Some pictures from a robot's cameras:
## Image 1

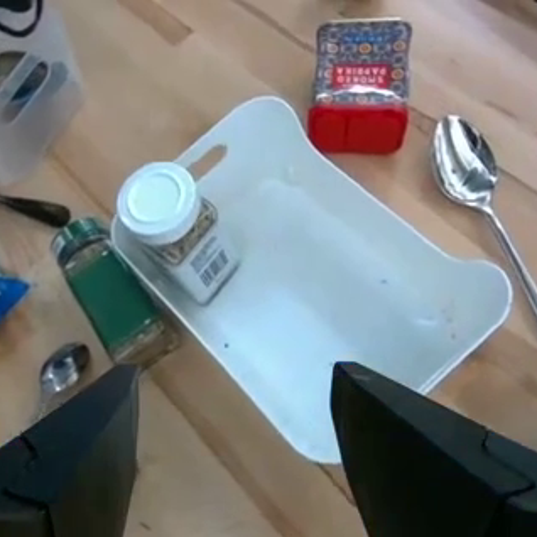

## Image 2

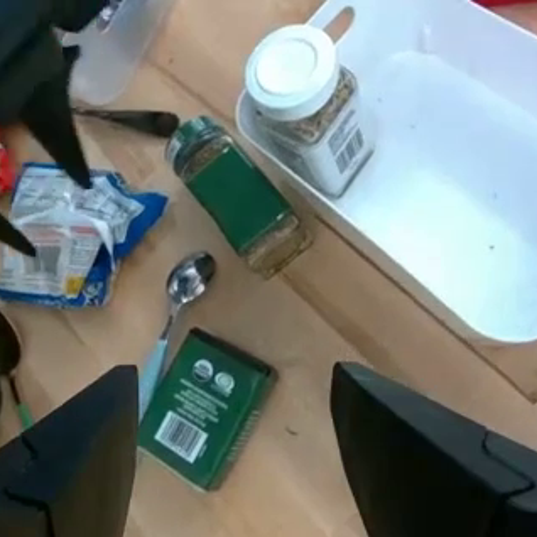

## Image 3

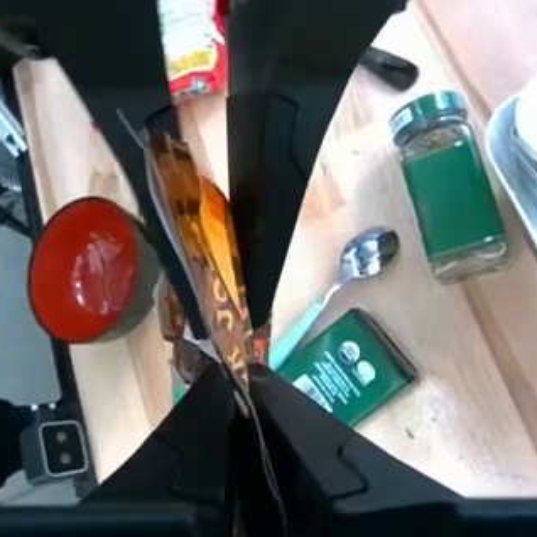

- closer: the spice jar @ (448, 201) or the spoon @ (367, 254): The spice jar
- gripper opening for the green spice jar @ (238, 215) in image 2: 39 mm
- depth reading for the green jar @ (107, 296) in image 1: 360 mm
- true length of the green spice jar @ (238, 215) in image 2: 111 mm
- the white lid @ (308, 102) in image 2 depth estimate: 256 mm
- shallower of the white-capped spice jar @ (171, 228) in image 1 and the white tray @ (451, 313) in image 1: The white-capped spice jar
